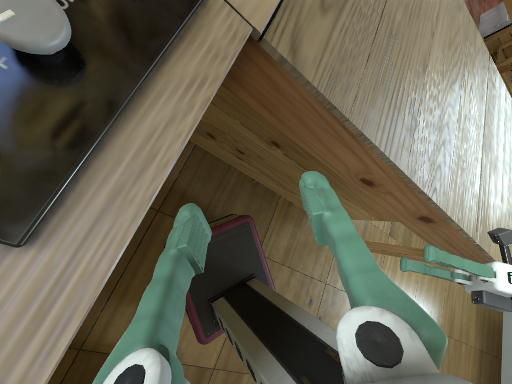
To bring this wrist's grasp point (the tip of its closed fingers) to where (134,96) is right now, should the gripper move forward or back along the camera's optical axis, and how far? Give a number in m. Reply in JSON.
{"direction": "forward", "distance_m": 0.021}

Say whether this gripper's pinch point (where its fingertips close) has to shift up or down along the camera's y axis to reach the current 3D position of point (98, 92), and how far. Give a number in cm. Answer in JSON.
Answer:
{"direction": "up", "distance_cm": 7.9}

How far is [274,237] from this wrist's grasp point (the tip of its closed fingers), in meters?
1.155

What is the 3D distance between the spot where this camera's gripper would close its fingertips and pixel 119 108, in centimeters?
11.9

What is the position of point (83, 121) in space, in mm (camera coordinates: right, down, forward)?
(-115, -47, 134)

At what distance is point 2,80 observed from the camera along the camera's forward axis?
0.118 m

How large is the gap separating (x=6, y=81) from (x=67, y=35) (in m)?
0.045

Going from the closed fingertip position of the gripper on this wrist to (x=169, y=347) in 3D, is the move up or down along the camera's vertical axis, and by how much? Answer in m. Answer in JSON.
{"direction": "down", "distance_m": 0.045}

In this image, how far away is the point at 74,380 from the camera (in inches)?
30.62

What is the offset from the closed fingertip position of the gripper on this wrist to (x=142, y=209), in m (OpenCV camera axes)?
(-0.084, 0.003, 0.017)

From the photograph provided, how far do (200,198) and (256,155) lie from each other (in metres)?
0.407

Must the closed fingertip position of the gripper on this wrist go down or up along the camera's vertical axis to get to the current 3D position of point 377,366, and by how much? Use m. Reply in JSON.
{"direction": "down", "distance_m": 0.026}

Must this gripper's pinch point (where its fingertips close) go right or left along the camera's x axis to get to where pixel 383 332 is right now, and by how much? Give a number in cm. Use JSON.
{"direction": "right", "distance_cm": 3.2}

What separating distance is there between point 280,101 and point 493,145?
683 mm

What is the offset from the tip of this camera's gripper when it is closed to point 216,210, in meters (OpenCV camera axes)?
(-0.212, 0.090, 0.958)

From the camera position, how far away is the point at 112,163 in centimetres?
14.6

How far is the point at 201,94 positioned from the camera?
7.15 inches

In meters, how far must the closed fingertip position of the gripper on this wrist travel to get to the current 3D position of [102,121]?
0.119

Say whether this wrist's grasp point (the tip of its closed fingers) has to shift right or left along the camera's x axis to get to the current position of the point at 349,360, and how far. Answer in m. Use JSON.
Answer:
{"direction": "right", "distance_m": 0.023}

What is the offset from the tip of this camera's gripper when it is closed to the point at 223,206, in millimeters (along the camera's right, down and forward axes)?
(-177, 70, 978)
